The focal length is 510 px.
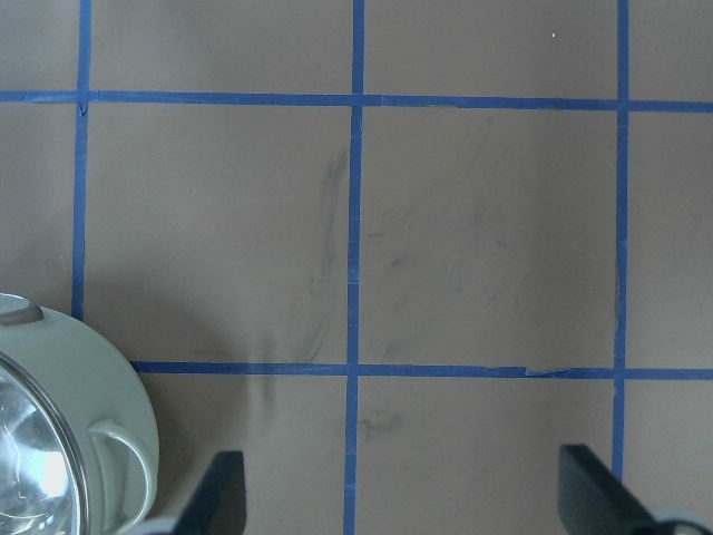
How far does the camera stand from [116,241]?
1.484 ft

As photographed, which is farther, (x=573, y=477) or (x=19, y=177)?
(x=19, y=177)

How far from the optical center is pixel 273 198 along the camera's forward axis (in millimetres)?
453

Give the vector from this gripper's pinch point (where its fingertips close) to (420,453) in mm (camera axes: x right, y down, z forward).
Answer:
(40, 107, 296)

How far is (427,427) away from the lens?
45.5 cm

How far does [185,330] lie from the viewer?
453 mm

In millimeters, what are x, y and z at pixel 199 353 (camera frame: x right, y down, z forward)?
(-144, 79, 454)

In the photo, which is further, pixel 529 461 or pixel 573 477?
pixel 529 461

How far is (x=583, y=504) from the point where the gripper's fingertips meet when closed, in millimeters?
54

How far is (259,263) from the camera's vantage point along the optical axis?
0.45 metres

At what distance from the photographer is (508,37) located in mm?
452

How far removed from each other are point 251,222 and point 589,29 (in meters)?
0.34

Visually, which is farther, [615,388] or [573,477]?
[615,388]

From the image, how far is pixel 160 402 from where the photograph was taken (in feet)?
1.49

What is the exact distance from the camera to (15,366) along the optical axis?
0.32 meters

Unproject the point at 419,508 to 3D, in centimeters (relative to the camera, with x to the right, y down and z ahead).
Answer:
(5.0, 21.7, 45.5)

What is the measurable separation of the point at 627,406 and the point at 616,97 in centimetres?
27.3

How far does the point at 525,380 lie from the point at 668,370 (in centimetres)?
12.8

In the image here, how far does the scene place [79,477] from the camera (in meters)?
0.32

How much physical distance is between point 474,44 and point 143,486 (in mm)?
440

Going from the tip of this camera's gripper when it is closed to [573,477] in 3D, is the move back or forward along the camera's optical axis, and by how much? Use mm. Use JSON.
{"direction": "back", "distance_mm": 25}

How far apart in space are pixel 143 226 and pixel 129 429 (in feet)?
0.57

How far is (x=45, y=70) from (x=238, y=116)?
176mm

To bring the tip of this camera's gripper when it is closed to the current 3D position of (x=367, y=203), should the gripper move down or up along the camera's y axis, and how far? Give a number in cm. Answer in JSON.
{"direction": "up", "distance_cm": 11.3}

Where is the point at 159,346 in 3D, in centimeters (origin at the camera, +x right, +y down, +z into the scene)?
(-17.9, 7.2, 45.3)
